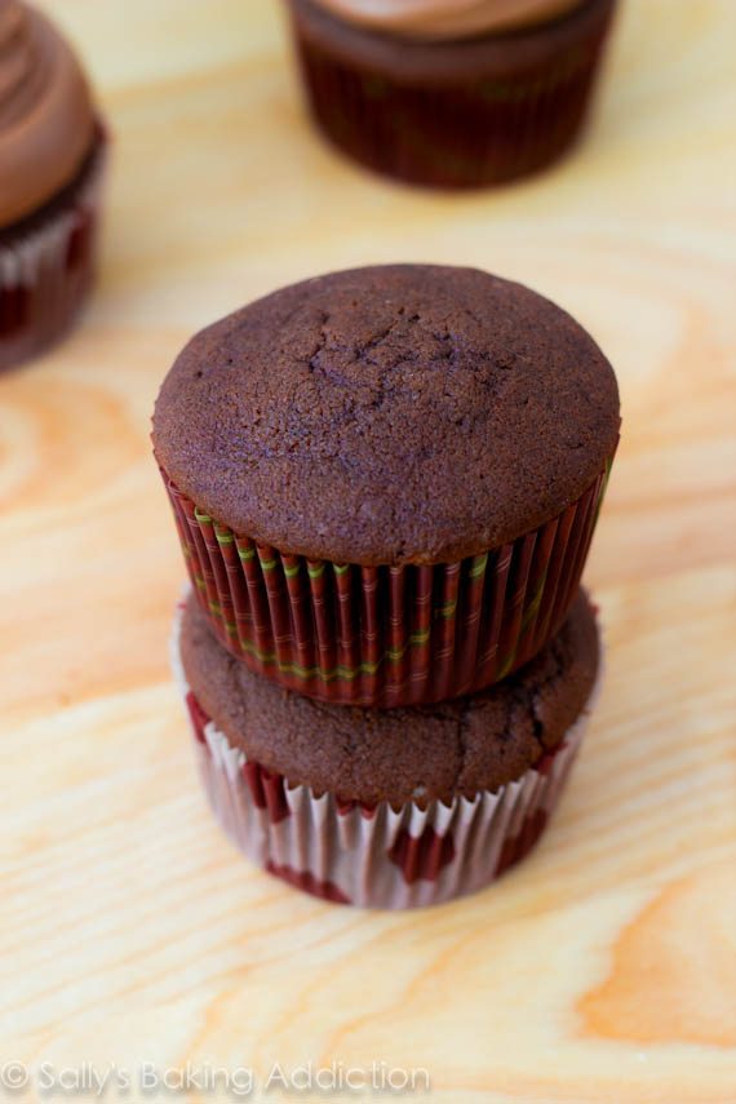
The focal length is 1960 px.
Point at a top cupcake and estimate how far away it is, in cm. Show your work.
Pixel: (390, 416)
Endpoints: (154, 428), (615, 404)
Size in the image = sqrt((615 - 154)**2 + (428 - 404)**2) = 462 px
Real size ~ 6.9 cm
Distance from the camera = focal length * real size / size in the image = 1960 * 6.9 / 462 = 29.3 cm
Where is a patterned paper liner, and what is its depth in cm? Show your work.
Pixel: (385, 611)
Endpoints: (207, 611), (567, 607)
Size in the image = sqrt((567 - 207)**2 + (611 - 607)**2) = 360 px
Real size ~ 5.5 cm
Distance from the camera = focal length * real size / size in the image = 1960 * 5.5 / 360 = 29.9 cm
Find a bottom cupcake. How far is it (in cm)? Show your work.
Pixel: (386, 770)
Endpoints: (200, 770), (572, 762)
Size in the image = sqrt((572 - 200)**2 + (770 - 762)**2) = 372 px
Real size ~ 6.3 cm
Distance from the camera = focal length * real size / size in the image = 1960 * 6.3 / 372 = 33.2 cm
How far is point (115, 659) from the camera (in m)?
0.390
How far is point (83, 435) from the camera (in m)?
0.439
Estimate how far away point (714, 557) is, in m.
0.408
